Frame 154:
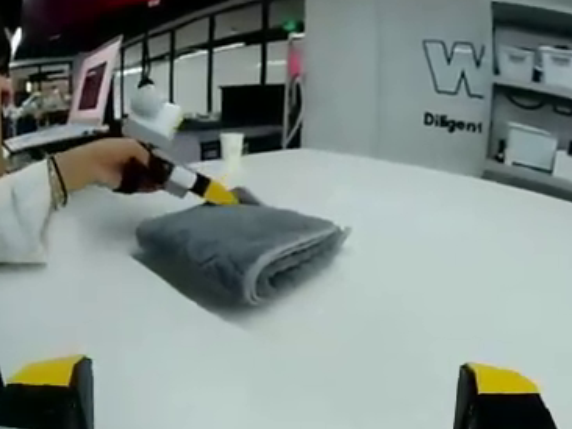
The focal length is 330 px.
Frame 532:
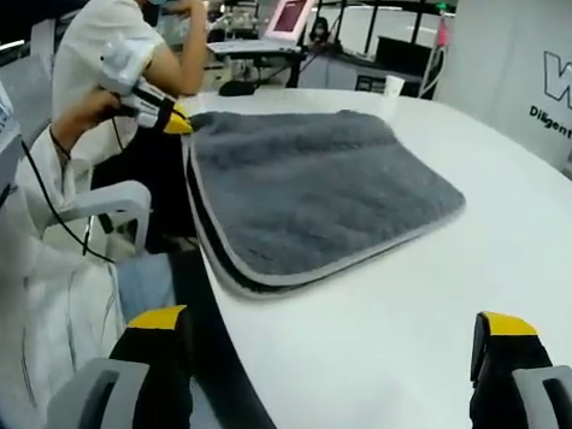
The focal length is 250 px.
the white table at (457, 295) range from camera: 0.6 ft.
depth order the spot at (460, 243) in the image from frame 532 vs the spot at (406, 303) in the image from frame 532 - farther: The spot at (460, 243) in the image from frame 532.
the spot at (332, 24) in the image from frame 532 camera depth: 13.3 ft.
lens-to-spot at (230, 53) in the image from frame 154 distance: 13.3 ft.
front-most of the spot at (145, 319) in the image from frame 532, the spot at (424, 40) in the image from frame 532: The spot at (145, 319) in the image from frame 532.
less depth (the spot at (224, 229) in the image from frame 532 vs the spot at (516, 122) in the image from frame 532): The spot at (224, 229) in the image from frame 532.
